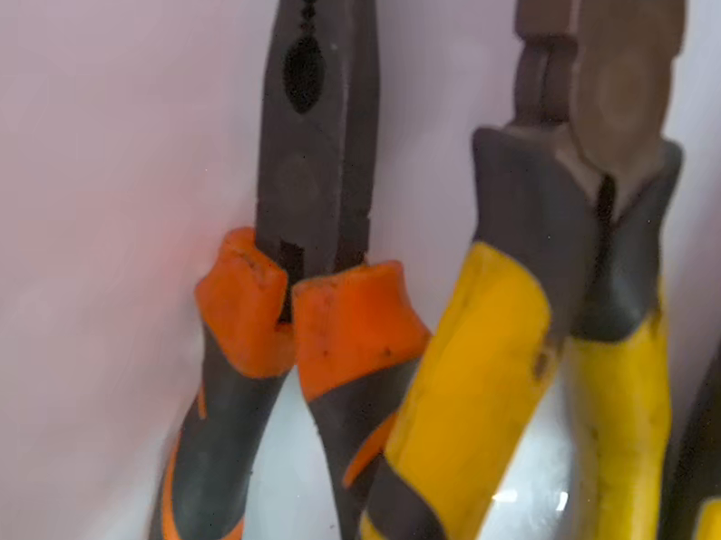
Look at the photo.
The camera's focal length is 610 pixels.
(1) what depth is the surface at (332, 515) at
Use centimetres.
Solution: roughly 12.7 centimetres
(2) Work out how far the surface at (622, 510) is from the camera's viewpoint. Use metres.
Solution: roughly 0.085 metres
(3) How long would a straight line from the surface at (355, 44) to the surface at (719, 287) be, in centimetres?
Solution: roughly 6.4 centimetres
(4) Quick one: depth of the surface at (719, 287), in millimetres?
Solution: roughly 89 millimetres
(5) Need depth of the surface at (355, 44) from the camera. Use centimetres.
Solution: roughly 8.3 centimetres
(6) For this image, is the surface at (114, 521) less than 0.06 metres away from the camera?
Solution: no
